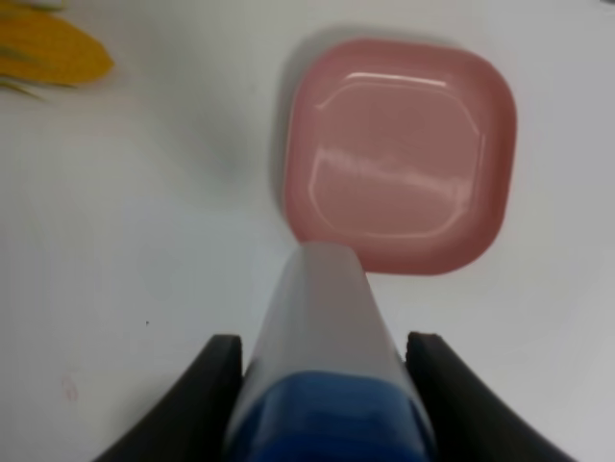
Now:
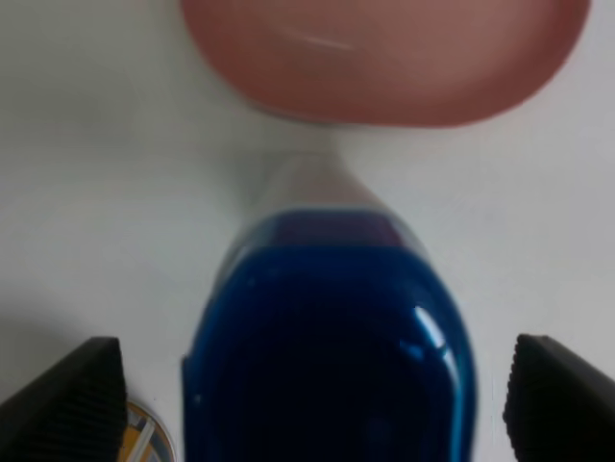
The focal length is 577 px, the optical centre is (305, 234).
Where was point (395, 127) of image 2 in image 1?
[400, 271]
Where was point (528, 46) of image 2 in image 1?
[474, 228]
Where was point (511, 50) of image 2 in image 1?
[465, 230]
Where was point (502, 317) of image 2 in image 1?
hidden
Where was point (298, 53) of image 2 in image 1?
[344, 232]
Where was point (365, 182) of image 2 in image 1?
[383, 303]
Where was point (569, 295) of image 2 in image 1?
[507, 369]
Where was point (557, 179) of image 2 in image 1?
[496, 299]
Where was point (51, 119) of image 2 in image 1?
[196, 271]
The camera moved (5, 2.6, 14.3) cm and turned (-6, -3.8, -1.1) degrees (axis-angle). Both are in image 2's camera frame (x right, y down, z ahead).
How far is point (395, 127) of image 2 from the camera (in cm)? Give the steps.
Same point in image 1: (400, 271)
Lens distortion: small
With the camera's turn undone = (400, 271) rotated by (6, 3.8, 1.1) degrees = (440, 213)
Disparity in y = 213 − 127 = 86 px
Pixels from centre = 213 − 234 = -21 px
Depth = (focal length × move down − pixels from centre × move ahead) / disparity = (577 × 2.6 − (-21) × 14.3) / 86 = (1500.2 − (-300.3)) / 86 = 1800.5 / 86 = 20.9 cm
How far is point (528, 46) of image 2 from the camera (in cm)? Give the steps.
Same point in image 1: (474, 228)
Lens distortion: small
With the camera's turn undone = (474, 228) rotated by (6, 3.8, 1.1) degrees = (518, 170)
Disparity in y = 170 − 46 = 124 px
Pixels from centre = 170 − 234 = -64 px
Depth = (focal length × move down − pixels from centre × move ahead) / disparity = (577 × 2.6 − (-64) × 14.3) / 124 = (1500.2 − (-915.2)) / 124 = 2415.4 / 124 = 19.5 cm
